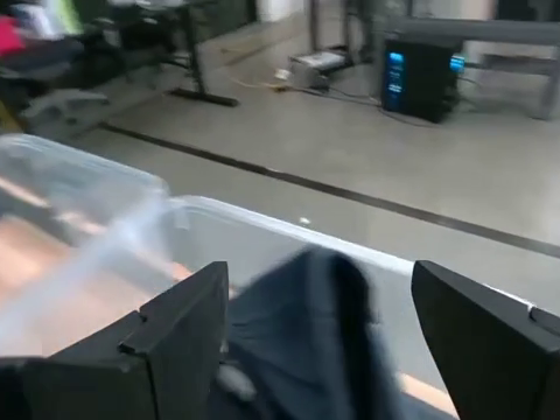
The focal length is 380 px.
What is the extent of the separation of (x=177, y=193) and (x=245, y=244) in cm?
193.3

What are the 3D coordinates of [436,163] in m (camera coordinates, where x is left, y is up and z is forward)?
(-0.857, 0.251, 2.033)

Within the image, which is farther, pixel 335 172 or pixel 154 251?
pixel 335 172

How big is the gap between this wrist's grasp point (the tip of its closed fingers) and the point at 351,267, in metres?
0.081

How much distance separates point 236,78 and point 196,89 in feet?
1.380

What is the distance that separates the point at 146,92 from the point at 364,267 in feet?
12.199

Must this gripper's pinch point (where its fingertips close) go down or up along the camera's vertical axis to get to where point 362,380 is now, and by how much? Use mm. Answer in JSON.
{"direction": "down", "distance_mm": 64}

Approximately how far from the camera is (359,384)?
181mm

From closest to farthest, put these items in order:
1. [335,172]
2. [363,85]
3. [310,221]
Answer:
[310,221] → [335,172] → [363,85]

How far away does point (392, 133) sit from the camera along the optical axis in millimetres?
2360

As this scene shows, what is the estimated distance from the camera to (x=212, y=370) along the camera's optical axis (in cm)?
9.1

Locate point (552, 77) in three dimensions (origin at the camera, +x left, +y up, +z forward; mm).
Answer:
(-1637, 796, 2198)

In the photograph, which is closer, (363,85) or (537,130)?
(537,130)

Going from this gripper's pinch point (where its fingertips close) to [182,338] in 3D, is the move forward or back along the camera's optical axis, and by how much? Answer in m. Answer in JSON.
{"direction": "back", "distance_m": 0.037}

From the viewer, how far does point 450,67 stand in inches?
86.28

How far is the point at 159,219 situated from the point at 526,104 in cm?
291.0

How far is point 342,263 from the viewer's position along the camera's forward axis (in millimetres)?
189

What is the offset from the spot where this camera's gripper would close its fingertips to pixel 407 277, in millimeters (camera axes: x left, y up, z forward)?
(-55, -18, 93)

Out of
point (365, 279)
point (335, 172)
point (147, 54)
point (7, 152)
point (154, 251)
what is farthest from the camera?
point (147, 54)

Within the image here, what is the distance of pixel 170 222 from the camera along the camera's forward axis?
0.273 metres

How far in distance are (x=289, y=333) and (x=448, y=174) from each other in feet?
6.395

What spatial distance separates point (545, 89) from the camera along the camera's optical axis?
2.495 metres

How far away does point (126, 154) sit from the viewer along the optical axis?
2576 millimetres

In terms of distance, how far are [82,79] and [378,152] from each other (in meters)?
2.877

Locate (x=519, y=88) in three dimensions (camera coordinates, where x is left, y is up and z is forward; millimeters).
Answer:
(-1731, 880, 2653)

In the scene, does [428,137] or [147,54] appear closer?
[428,137]

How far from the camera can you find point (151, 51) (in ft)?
12.785
